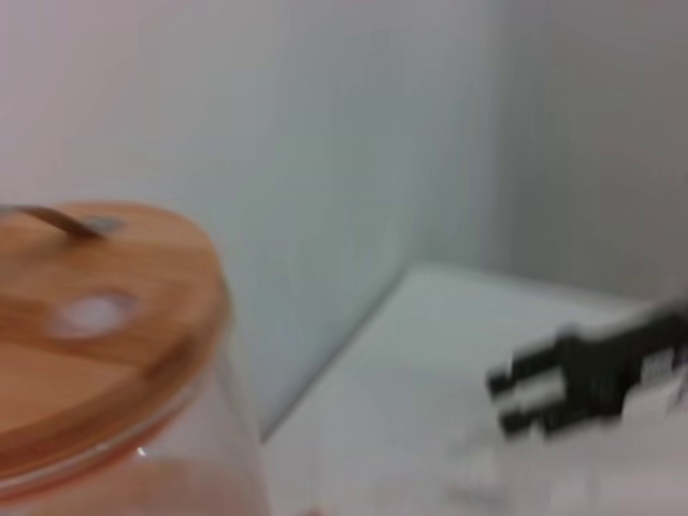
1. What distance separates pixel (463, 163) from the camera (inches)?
36.8in from the camera.
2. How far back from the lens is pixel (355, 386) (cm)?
It's about 67.7cm away.
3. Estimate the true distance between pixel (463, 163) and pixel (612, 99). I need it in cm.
Somewhere around 25.7cm.
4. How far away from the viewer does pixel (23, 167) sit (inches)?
Looks like 13.7in.
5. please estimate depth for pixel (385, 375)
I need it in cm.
I'd say 68.9cm.
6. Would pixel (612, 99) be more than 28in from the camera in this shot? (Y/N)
Y
